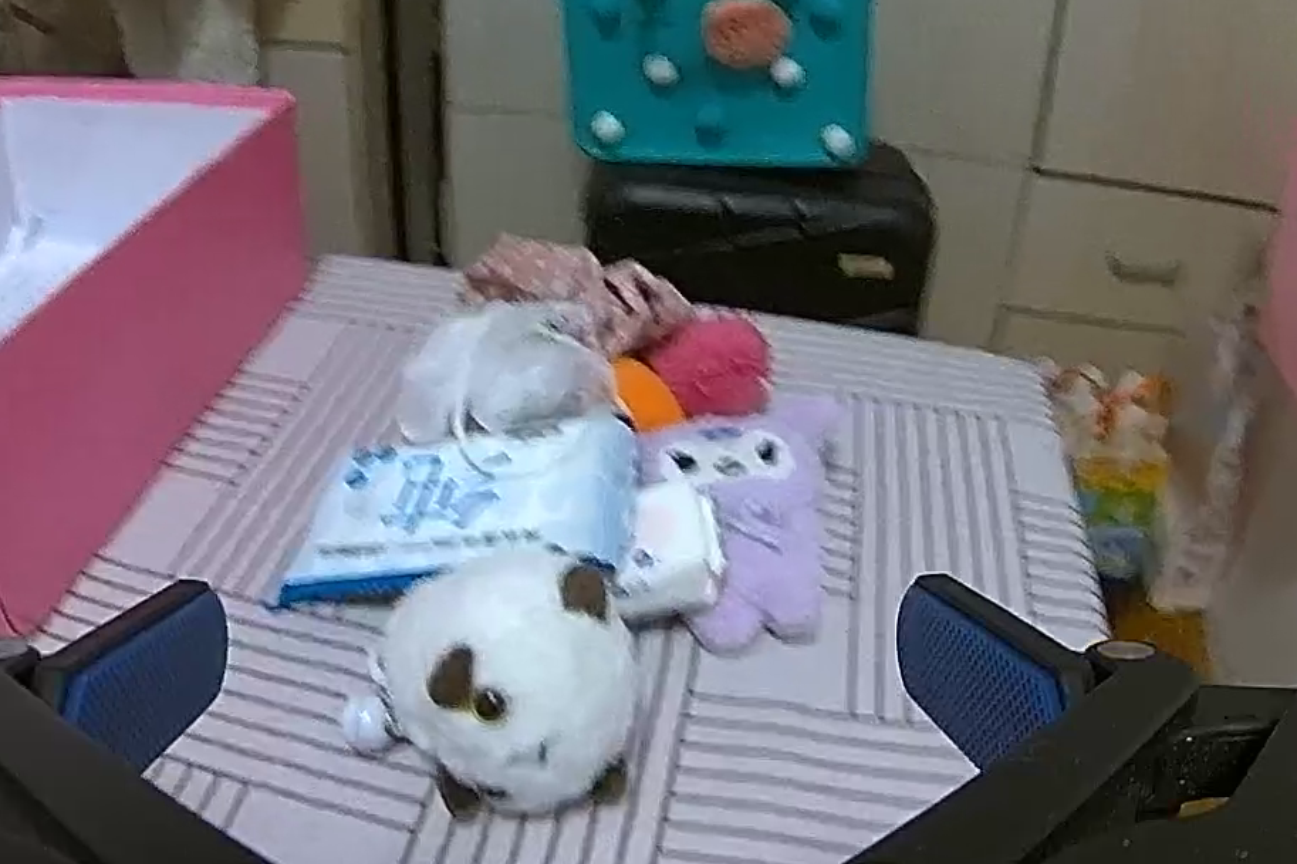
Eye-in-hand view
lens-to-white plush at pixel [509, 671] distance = 10.2 inches
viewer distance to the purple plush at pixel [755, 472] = 14.8 inches
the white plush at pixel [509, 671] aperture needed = 2.7 inches
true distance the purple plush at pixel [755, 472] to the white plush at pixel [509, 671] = 5.8 inches
